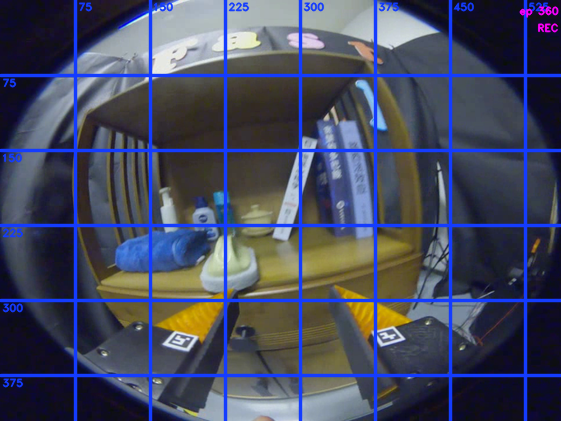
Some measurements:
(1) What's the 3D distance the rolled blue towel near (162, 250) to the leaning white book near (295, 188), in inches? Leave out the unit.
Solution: 11.2
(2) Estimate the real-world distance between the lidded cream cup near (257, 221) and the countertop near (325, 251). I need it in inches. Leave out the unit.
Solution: 8.1
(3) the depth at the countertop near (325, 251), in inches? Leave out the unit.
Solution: 11.4
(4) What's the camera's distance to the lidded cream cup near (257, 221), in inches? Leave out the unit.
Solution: 17.6
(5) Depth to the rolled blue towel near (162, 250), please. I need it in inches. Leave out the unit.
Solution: 10.4
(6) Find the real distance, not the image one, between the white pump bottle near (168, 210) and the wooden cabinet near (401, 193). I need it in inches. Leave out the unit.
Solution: 20.6
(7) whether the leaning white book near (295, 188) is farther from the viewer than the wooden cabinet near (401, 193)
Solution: yes
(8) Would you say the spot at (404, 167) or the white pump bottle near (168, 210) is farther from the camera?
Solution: white pump bottle near (168, 210)
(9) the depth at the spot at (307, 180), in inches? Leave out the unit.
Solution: 21.1
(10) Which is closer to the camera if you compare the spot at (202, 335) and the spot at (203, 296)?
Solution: spot at (202, 335)
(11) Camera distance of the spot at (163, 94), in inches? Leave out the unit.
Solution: 10.0
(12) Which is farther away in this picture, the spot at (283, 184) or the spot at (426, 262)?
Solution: spot at (426, 262)
